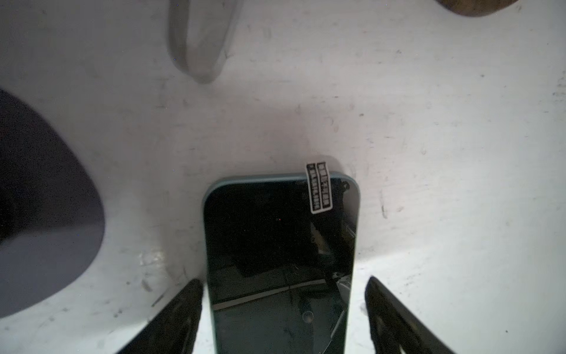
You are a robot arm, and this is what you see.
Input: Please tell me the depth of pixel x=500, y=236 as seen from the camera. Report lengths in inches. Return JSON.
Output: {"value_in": 5.2}
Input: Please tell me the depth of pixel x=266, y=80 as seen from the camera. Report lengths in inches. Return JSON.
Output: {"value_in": 3.1}
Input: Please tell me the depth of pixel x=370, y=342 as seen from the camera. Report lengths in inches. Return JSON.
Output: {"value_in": 5.2}
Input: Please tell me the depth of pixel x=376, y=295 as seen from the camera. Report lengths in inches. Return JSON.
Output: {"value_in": 3.3}
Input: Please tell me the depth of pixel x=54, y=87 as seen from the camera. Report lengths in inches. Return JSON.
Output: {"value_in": 2.6}
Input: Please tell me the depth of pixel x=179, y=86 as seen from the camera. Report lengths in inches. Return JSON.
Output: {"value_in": 2.9}
